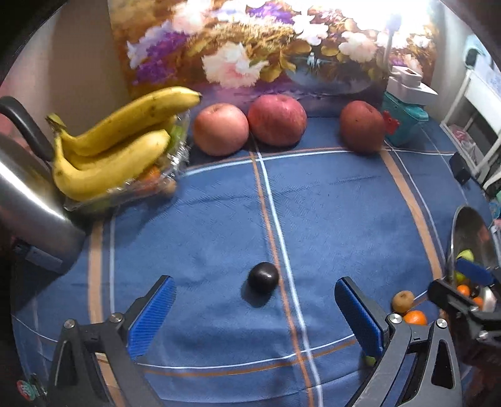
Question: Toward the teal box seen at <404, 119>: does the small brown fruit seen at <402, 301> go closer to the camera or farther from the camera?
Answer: farther

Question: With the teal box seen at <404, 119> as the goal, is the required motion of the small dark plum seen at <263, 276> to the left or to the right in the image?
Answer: right

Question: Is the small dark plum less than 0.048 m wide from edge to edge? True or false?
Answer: true

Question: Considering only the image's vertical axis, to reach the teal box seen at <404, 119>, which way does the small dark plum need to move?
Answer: up

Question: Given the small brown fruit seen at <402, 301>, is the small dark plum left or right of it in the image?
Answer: left

